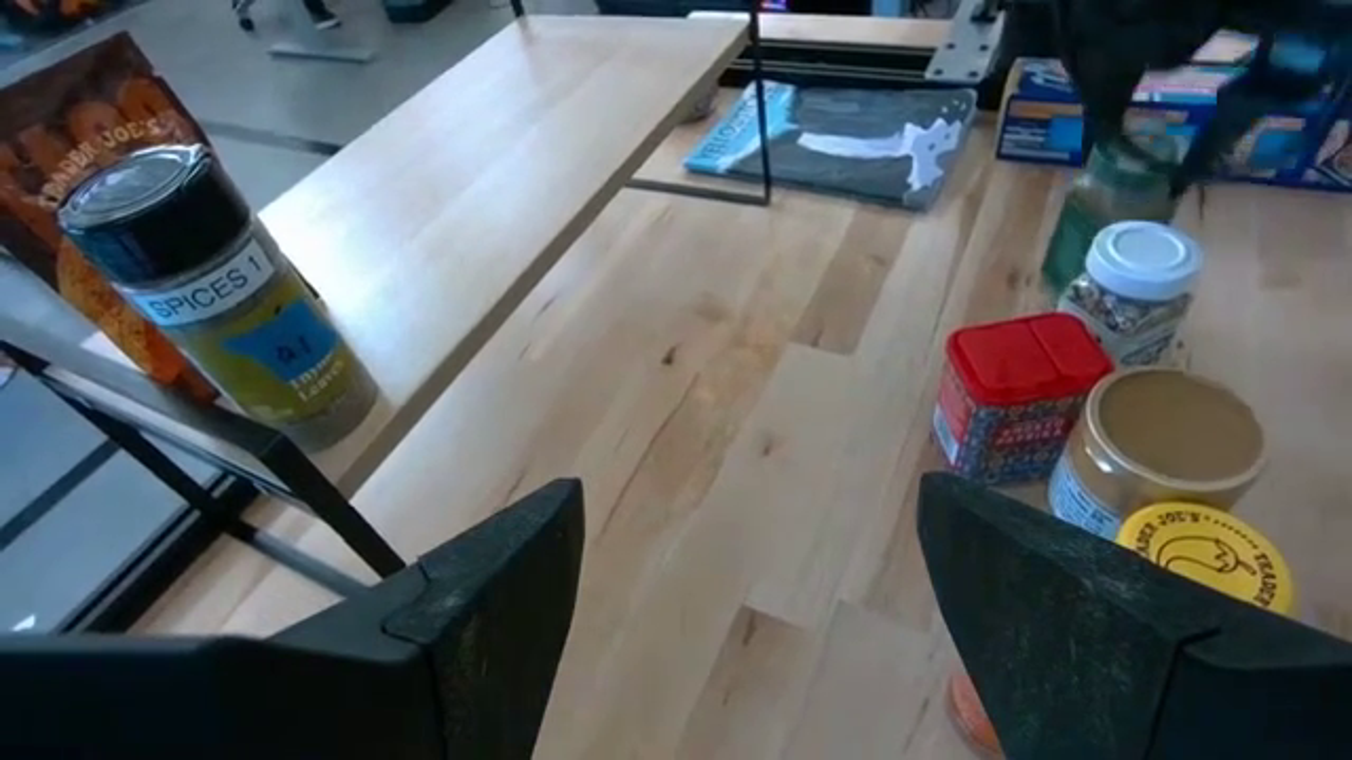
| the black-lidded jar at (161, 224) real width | 4.0 cm |
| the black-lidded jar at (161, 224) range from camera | 18.7 cm |
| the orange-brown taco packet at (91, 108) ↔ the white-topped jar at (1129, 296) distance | 42.2 cm |
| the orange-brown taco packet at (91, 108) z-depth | 23.3 cm |
